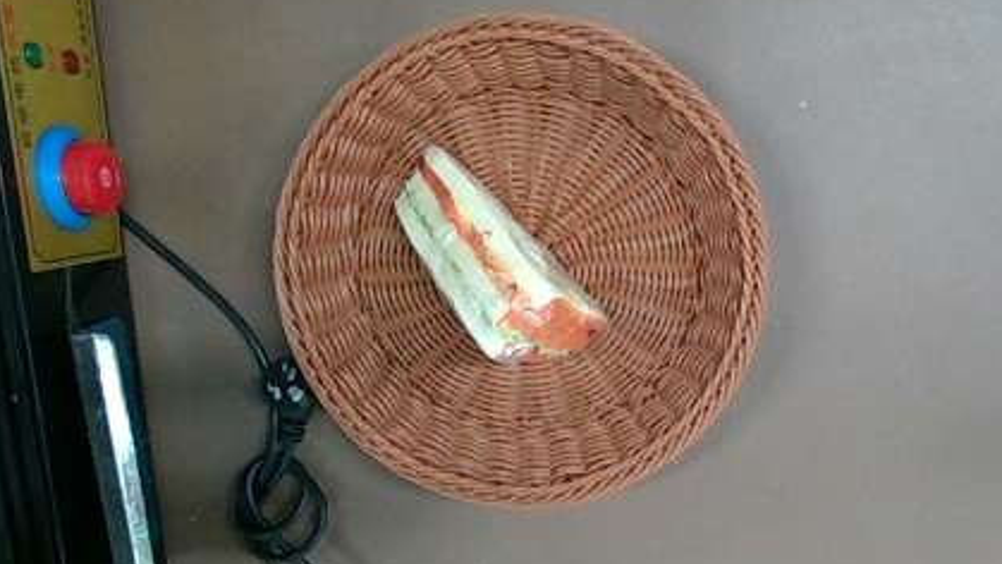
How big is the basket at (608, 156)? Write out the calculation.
Actual span ~ 29.2 cm
Edges: (521, 15), (521, 505)
Apparent span = 505 - 15 = 490 px
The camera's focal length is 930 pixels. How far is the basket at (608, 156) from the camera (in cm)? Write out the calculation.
Distance from the camera = focal length * actual span / apparent span = 930 * 29.2 / 490 = 55.4 cm
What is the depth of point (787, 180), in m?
0.60
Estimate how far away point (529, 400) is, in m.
0.61
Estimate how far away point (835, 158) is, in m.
0.60
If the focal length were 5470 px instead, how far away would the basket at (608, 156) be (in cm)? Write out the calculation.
Distance from the camera = focal length * actual span / apparent span = 5470 * 29.2 / 490 = 326.0 cm
